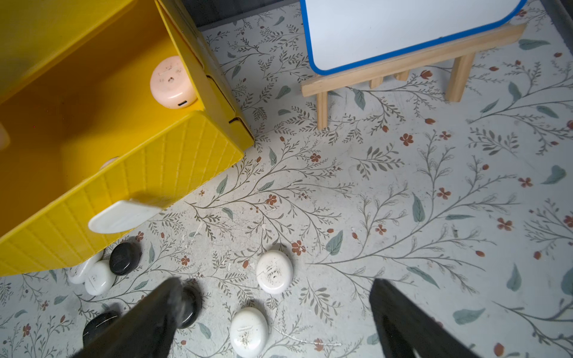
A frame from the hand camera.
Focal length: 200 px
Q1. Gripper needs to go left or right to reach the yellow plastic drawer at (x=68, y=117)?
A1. Left

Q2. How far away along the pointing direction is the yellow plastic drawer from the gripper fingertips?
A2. 17.2 centimeters

